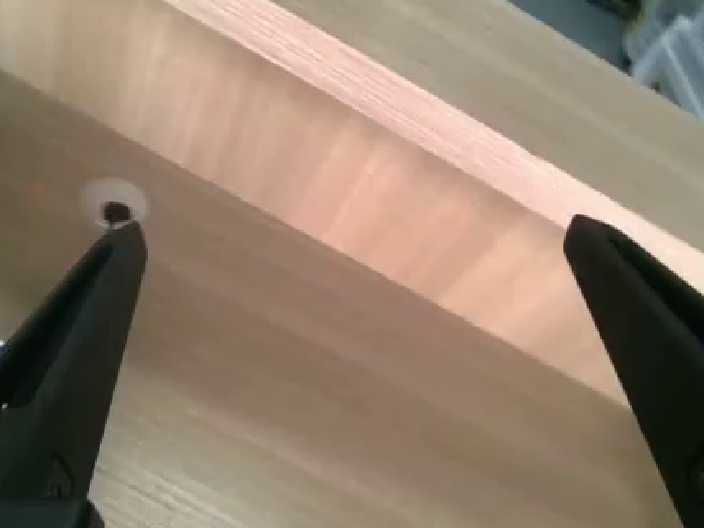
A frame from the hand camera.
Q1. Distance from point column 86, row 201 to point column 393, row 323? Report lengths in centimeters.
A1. 30.7

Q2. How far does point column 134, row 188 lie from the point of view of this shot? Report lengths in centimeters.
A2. 48.7

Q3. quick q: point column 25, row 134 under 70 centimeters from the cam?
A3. yes

